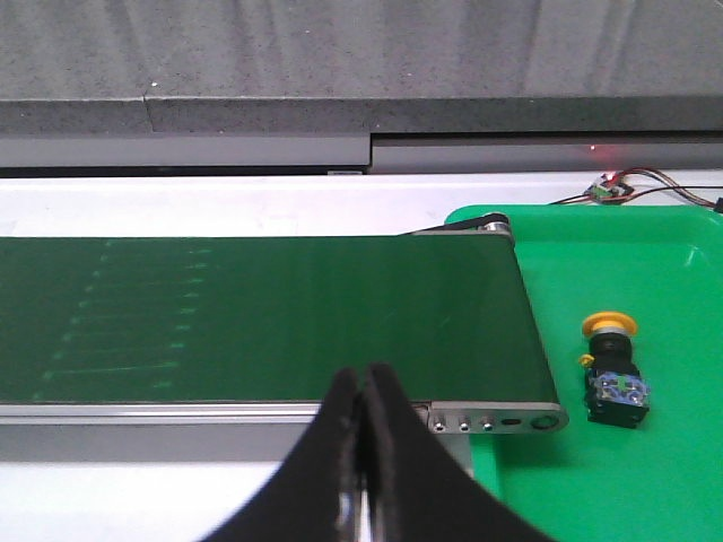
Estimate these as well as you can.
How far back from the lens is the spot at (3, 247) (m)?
Its depth is about 0.433m.
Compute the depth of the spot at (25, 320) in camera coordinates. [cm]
The depth is 38.1cm.
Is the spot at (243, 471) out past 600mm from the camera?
no
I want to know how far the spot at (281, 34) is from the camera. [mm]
The depth is 657mm.
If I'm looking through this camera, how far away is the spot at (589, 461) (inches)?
Its depth is about 14.5in.
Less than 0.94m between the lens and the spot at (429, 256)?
yes
